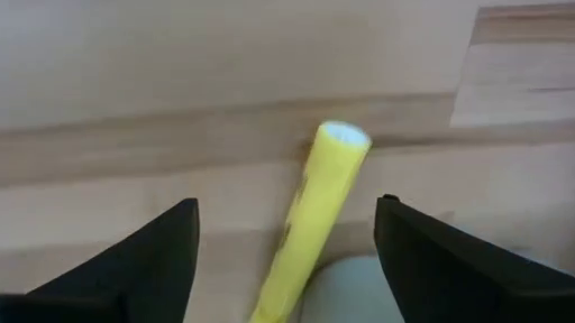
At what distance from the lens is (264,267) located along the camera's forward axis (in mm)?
172

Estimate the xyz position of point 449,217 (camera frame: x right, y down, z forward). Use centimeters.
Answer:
(7.2, 2.5, 17.0)

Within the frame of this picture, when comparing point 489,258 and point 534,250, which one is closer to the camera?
point 489,258

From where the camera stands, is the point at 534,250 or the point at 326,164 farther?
the point at 534,250

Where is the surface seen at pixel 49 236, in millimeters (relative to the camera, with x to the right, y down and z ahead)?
(-100, 31, 146)

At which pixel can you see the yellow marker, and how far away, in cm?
[306,236], 15.0 cm

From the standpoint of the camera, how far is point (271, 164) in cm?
14.2

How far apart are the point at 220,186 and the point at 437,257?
8.7 centimetres

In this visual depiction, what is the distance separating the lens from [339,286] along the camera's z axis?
0.17m

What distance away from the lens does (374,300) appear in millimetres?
154

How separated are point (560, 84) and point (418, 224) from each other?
0.311 feet

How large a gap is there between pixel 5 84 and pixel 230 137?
0.250 feet

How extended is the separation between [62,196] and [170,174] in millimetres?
44

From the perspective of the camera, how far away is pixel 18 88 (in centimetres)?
11.2

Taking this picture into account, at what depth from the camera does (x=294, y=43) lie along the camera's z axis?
0.388 ft

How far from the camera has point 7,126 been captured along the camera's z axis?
0.390 feet

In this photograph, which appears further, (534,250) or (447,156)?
(534,250)

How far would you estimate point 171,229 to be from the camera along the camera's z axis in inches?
3.20
